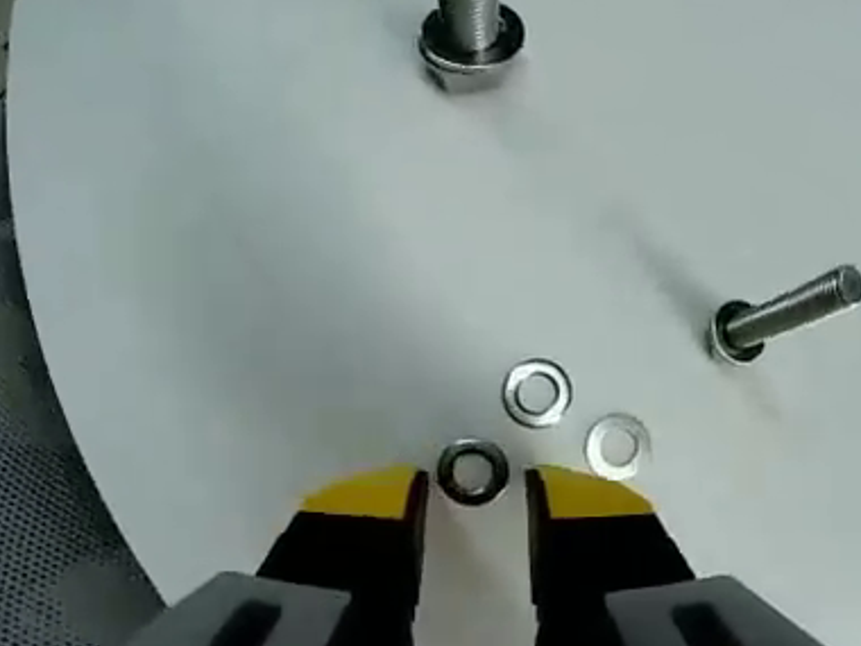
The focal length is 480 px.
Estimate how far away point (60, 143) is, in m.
0.172
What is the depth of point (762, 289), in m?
0.134
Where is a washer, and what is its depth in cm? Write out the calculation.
Pixel: (533, 370)
Endpoints: (536, 359), (536, 427)
Apparent size = 427 − 359 = 68 px
Physical size ≈ 1.9 cm
Distance from the camera = focal length × physical size / apparent size = 480 × 1.9 / 68 = 13.4 cm
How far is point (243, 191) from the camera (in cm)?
15.4
